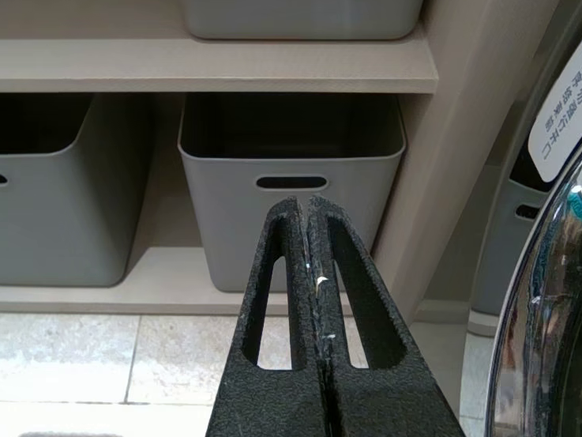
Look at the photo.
The surface at x=400, y=35 has a depth from the camera of 506 mm.
The estimated depth of the surface at x=197, y=177 from the camera is 589 mm.
In this image, the depth of the surface at x=167, y=54 is roughly 501 mm.
In this image, the depth of the surface at x=8, y=371 is roughly 744 mm.
Of the surface at x=71, y=216 and the surface at x=184, y=349, the lower depth value goes to the surface at x=71, y=216.
Measured from the camera, the surface at x=36, y=345 is 773 mm away.
The estimated distance from the surface at x=36, y=345 to the surface at x=184, y=349 is 232 mm.
